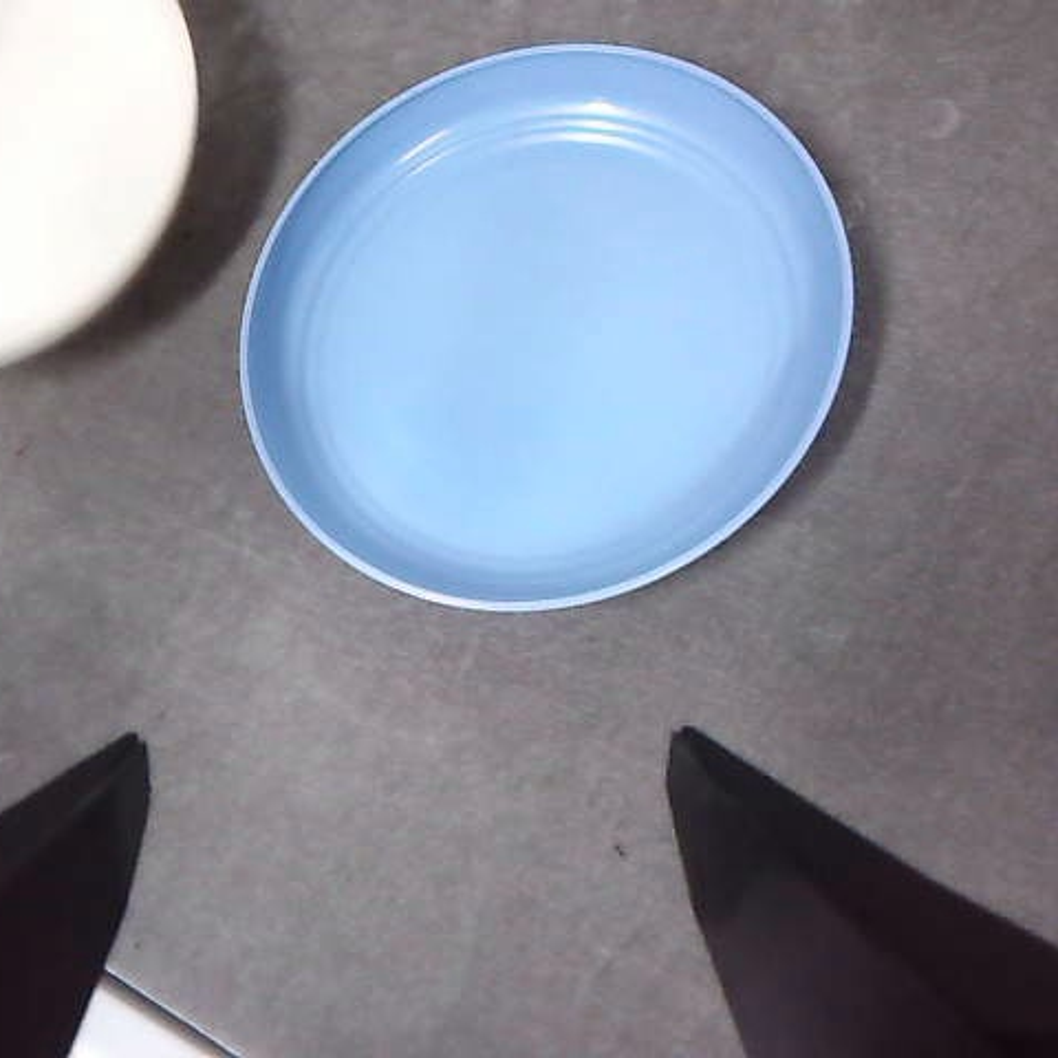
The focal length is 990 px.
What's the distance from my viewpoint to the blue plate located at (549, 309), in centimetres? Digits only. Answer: 34.7
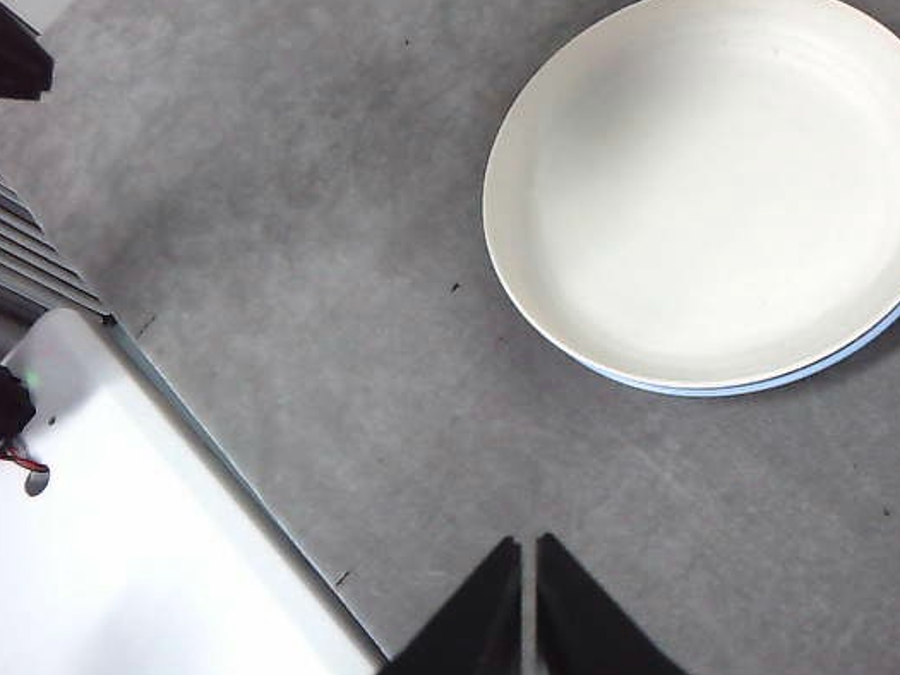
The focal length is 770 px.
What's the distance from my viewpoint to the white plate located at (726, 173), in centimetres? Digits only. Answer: 37.0
